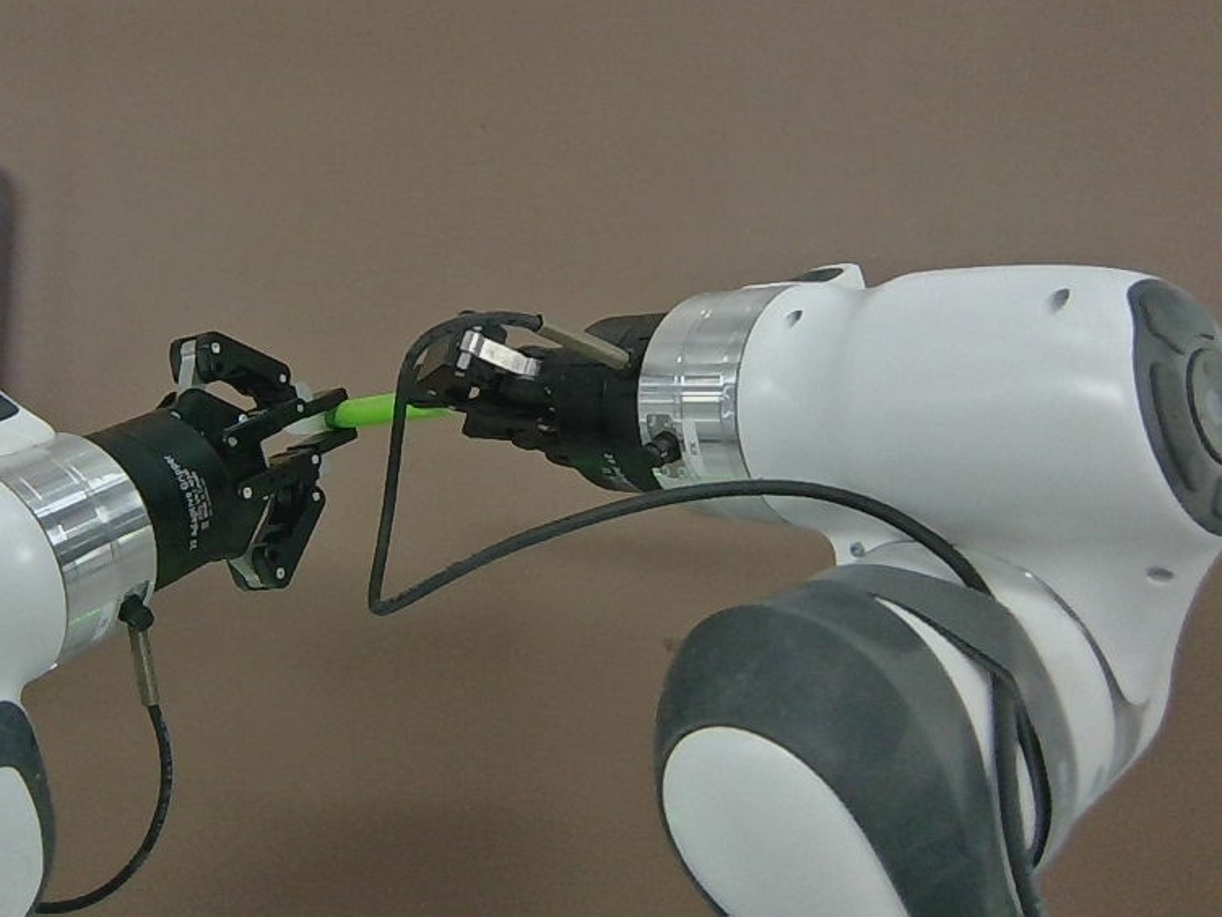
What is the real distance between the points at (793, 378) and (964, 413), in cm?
6.2
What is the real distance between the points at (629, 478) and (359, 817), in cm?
50.1
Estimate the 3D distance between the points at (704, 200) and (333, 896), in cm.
60.1
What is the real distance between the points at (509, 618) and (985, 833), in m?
0.596
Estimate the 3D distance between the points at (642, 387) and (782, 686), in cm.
14.8
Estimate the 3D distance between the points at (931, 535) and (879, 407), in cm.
4.6
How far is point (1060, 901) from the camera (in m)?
0.824
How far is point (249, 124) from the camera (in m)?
0.900
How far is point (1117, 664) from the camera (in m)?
0.325
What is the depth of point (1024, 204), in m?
0.898
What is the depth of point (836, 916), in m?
0.281
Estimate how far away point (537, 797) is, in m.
0.829
